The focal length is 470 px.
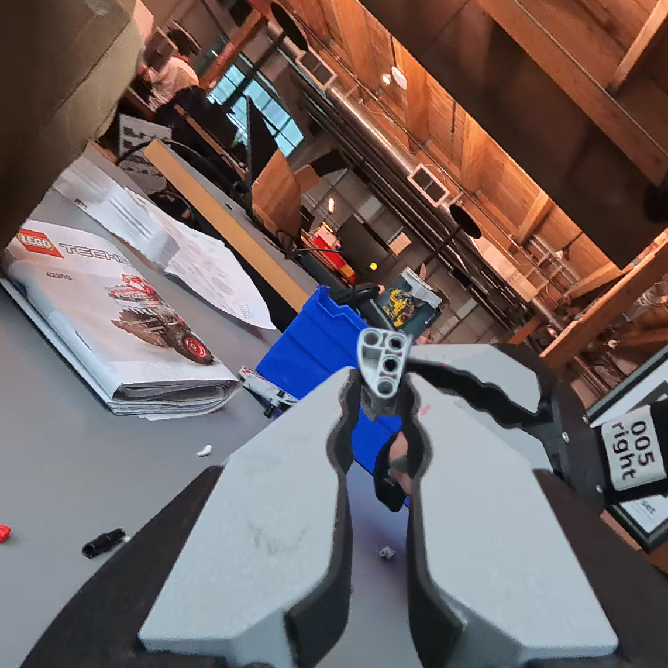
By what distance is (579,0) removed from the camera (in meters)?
3.764

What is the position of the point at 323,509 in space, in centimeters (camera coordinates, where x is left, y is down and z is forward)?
(0.2, 3.3, 8.1)

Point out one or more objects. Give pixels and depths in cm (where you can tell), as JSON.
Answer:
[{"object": "blue bin", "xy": [319, 346], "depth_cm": 46.3}, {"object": "black pin", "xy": [103, 541]}, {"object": "lego booklet", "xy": [112, 322], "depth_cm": 27.4}]

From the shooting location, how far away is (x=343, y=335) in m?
0.458

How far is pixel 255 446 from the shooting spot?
0.100 metres

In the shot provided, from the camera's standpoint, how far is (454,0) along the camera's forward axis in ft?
13.950

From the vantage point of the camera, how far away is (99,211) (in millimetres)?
486

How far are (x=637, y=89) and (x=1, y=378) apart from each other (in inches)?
179.35

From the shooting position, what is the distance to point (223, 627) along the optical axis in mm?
61

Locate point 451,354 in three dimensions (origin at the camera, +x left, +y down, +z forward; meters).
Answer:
(-0.047, 0.010, 0.182)

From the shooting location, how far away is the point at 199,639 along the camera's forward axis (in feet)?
0.195

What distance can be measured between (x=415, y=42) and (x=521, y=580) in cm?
501.2

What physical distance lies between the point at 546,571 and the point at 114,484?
18.2 centimetres

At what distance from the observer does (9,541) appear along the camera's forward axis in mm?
144
